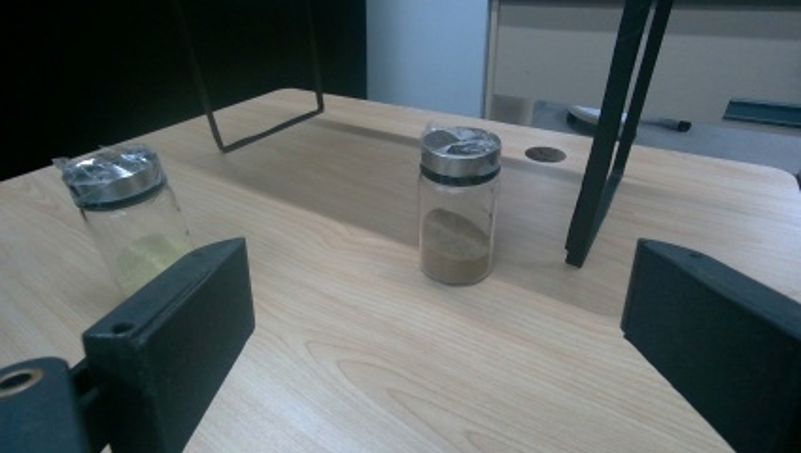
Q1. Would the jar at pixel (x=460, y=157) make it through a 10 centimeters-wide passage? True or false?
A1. true

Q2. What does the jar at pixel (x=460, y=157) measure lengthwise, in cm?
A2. 12.4

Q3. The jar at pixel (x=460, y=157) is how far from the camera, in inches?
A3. 11.3

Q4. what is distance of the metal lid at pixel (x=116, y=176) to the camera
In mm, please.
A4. 276

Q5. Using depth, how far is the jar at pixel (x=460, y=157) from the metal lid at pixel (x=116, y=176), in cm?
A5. 23.4

